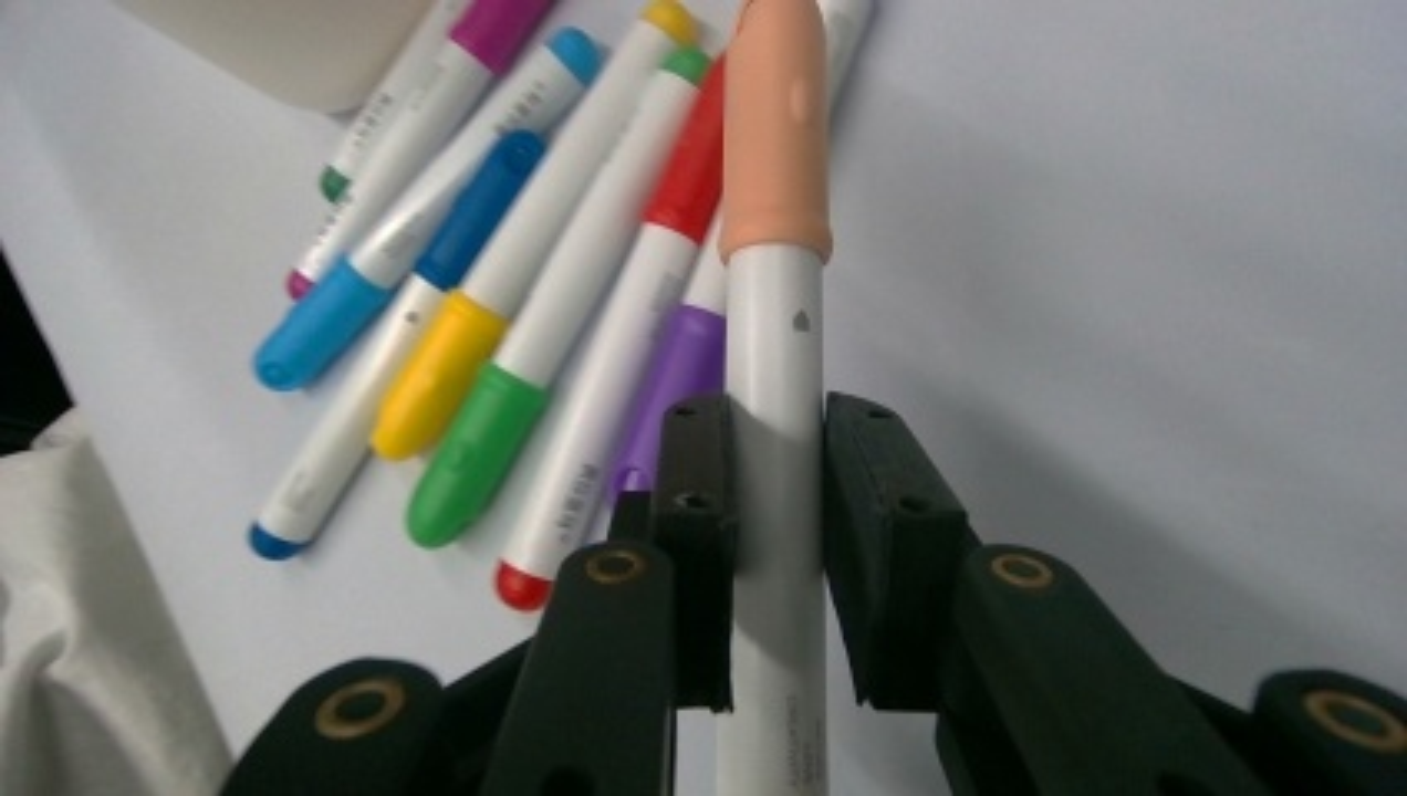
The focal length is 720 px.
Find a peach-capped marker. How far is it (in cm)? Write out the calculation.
Position in the image: (774, 243)
Endpoints: (730, 397), (820, 398)
Size in the image = √((820 - 730)² + (398 - 397)²) = 90 px
Actual size ≈ 1.2 cm
Depth = focal length · actual size / size in the image = 720 · 1.2 / 90 = 9.6 cm
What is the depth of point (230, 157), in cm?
26.6
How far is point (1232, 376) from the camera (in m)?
0.124
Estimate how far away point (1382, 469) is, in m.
0.113
